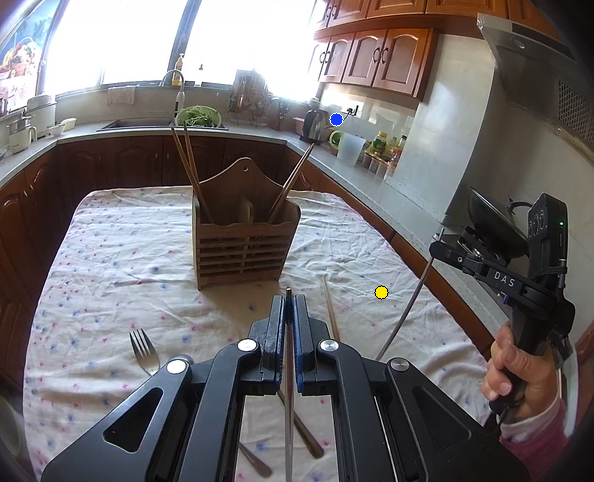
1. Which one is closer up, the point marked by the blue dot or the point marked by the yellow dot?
The point marked by the yellow dot is nearer.
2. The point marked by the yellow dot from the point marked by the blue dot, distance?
I get 1692 millimetres.
